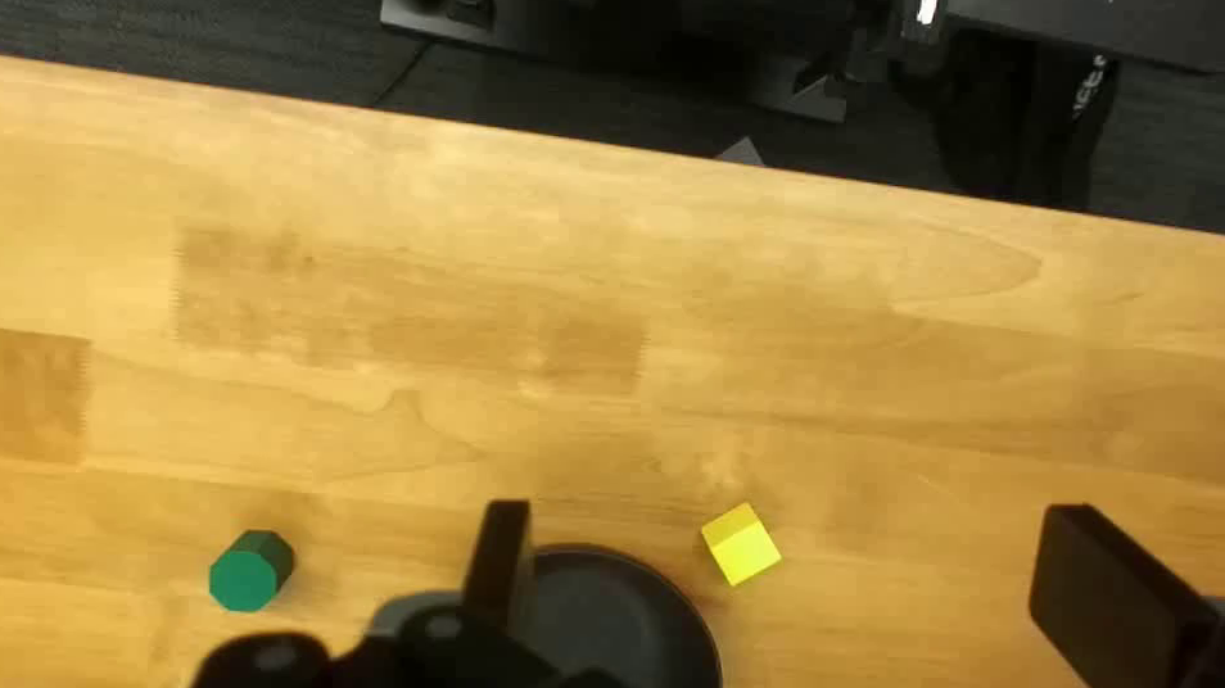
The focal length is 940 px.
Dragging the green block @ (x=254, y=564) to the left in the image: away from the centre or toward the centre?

Away from the centre.

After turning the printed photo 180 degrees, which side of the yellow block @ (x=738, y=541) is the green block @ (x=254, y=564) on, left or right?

Right.

